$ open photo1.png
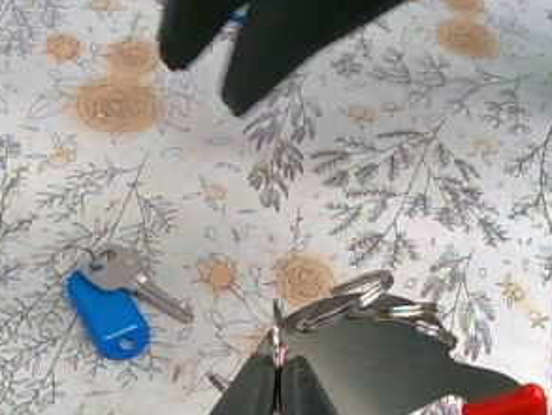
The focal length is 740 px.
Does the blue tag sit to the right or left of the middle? left
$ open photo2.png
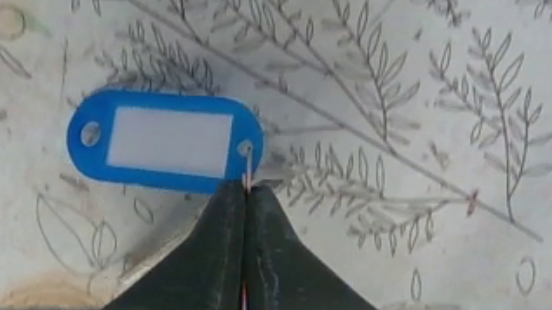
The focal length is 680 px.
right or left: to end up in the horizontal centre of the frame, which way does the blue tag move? right
